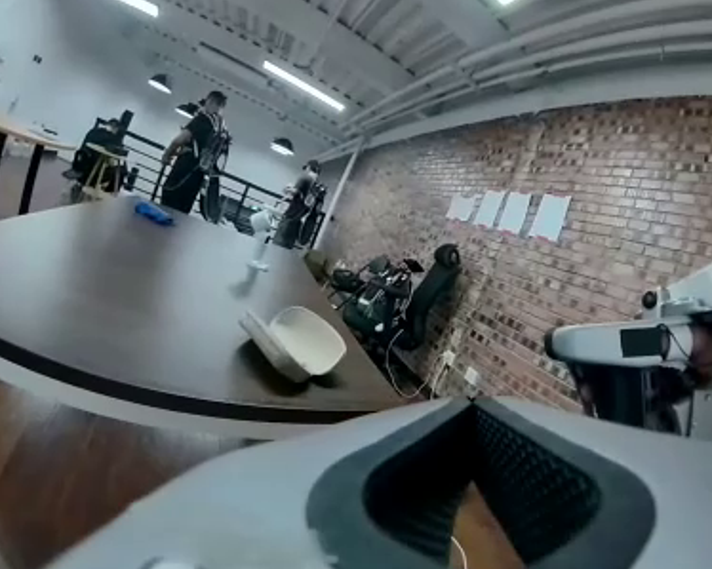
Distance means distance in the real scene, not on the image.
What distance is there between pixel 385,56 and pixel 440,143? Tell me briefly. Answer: They're about 1.311 m apart.
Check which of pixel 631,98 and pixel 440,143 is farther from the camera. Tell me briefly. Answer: Pixel 440,143 is further away.
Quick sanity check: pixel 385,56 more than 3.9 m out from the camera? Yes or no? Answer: No
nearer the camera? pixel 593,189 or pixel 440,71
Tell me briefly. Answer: That's pixel 593,189.
